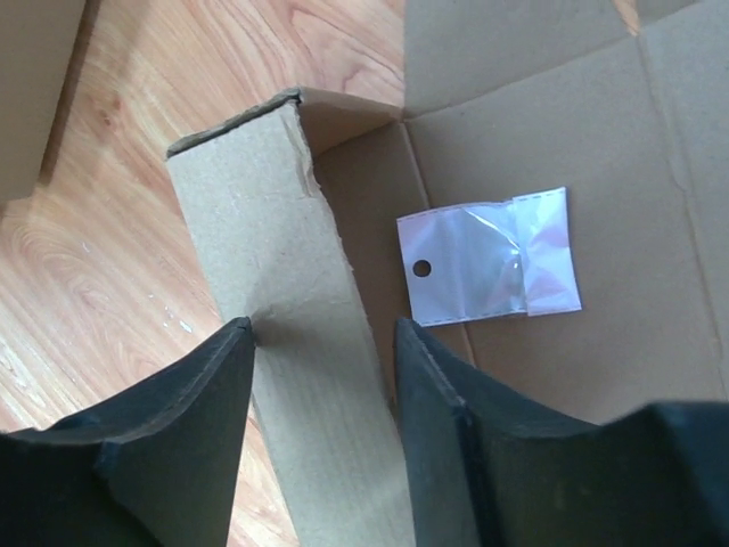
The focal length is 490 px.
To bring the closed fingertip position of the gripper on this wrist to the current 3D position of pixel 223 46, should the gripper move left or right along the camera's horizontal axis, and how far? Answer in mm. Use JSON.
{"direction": "left", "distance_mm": 49}

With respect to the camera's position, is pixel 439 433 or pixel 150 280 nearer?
pixel 439 433

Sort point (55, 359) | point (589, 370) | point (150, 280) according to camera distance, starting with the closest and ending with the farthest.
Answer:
point (589, 370)
point (150, 280)
point (55, 359)

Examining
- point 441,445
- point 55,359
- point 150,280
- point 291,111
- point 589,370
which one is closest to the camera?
point 441,445

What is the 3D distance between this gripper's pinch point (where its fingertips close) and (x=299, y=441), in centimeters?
3.4

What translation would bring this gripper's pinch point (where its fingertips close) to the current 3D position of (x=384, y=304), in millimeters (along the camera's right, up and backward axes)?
(28, 3, -82)

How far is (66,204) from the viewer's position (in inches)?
10.73

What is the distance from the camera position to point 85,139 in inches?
10.22

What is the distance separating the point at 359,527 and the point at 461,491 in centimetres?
8.7

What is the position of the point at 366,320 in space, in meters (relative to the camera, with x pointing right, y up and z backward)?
(0.000, -0.013, -0.135)

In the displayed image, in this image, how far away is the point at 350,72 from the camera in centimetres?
21.5

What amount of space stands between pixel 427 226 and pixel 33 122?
208mm

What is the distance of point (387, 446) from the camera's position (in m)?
0.138

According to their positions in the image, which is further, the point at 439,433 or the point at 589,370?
the point at 589,370

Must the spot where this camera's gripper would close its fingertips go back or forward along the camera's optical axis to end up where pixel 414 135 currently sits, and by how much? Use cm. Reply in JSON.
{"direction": "forward", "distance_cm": 6.5}

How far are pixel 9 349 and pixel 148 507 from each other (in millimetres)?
326

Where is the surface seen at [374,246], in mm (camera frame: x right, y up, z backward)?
(4, 12, -227)

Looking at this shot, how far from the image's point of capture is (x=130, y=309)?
275 millimetres

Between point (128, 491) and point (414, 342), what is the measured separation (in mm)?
76

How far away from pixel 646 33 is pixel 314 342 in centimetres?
16.4

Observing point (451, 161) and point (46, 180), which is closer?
point (451, 161)

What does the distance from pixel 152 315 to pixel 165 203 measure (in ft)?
0.216

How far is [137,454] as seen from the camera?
0.058m

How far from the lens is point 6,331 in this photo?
30.7 centimetres

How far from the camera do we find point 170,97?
24.1 cm

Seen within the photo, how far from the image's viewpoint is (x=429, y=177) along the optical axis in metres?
0.215

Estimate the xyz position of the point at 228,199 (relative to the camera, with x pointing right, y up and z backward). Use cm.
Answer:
(-4.0, 2.1, -14.0)
